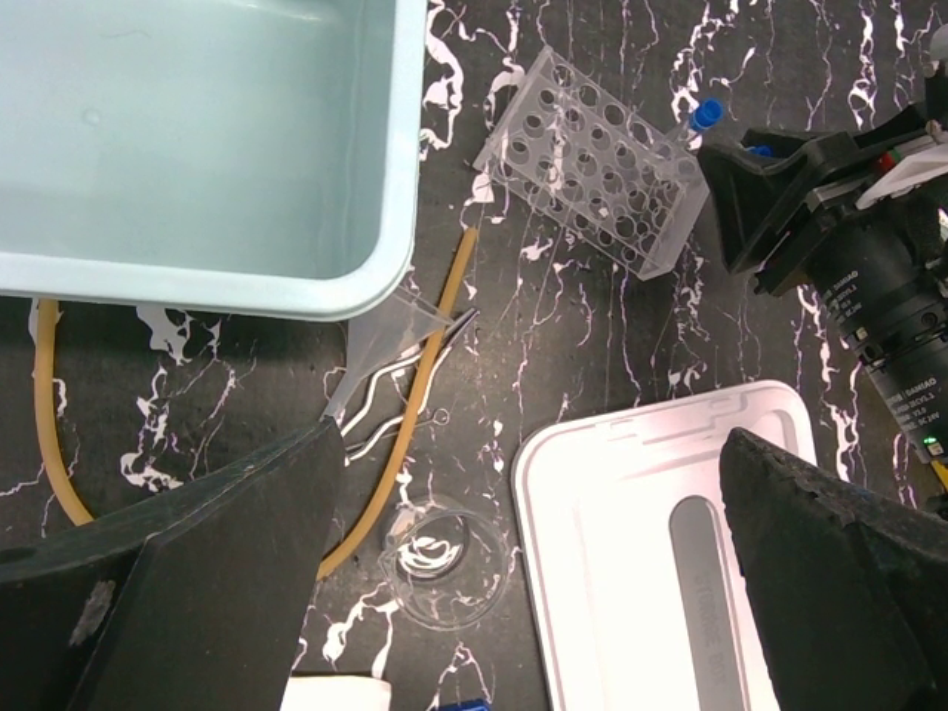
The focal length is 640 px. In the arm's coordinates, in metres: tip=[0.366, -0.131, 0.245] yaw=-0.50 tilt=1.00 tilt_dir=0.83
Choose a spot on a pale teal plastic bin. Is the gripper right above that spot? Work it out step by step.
Pale teal plastic bin: pixel (171, 139)
Spot straight below the gripper: (397, 423)
Error right in the picture ≈ -0.119 m
Error up in the picture ≈ 0.147 m
Picture right, in the arm's axes = (cos(yaw), sin(yaw)) = (cos(-0.50), sin(-0.50)) = (0.878, -0.479)
Picture up, in the arm's axes = (-sin(yaw), cos(yaw)) = (0.479, 0.878)
Move = error right × picture right + error up × picture up = -0.119 × (0.878, -0.479) + 0.147 × (0.479, 0.878) = (-0.034, 0.186) m
Target = tip + move = (0.366, -0.131) + (-0.034, 0.186) = (0.332, 0.055) m
Distance to move = √((-0.034)² + 0.186²) = 0.189 m
Lined up (within 0.02 m)? 0.189 ≥ 0.02, so no
